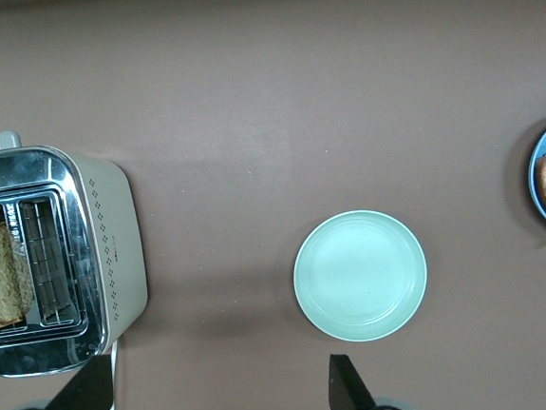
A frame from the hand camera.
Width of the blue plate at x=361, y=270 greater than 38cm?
no

